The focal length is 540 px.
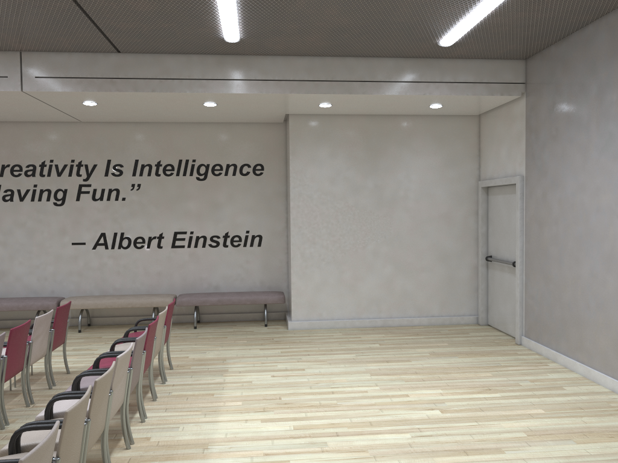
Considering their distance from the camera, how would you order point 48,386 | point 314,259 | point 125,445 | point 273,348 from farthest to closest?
1. point 314,259
2. point 273,348
3. point 48,386
4. point 125,445

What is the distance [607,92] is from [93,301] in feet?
25.6

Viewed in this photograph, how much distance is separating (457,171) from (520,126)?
1539 millimetres

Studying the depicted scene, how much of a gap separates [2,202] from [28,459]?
797 centimetres

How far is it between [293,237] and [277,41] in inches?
130

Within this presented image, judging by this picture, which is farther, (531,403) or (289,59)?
(289,59)

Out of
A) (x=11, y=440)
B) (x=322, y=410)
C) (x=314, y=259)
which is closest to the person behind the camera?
(x=11, y=440)

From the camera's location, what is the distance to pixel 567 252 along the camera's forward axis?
21.3 feet

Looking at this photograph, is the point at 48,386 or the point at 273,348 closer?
the point at 48,386

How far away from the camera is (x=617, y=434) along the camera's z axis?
4.57m

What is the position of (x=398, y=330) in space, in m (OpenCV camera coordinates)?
(1.43, 1.59, 8.60)

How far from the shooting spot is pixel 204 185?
9399 mm

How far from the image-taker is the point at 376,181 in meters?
8.83

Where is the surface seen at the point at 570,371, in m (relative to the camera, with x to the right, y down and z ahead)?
(3.10, 1.66, 6.35)

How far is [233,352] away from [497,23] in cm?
527

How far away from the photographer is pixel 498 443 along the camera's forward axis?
443 cm

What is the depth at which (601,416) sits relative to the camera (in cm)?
497

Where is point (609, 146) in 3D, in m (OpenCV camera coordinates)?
(3.19, -0.91, 5.68)

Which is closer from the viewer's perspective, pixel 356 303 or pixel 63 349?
pixel 63 349

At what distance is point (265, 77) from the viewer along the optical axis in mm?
7079

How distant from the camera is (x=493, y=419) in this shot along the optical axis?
16.2 ft

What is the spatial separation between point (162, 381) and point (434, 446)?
316 centimetres

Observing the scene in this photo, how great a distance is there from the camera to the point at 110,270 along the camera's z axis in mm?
9301
